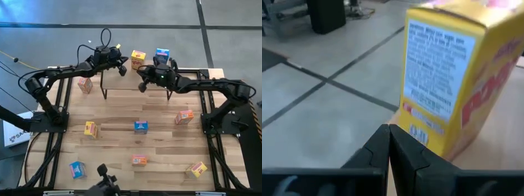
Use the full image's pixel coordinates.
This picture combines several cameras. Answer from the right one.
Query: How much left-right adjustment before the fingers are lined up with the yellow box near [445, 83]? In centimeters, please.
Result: Close to 2.6 centimeters to the right.
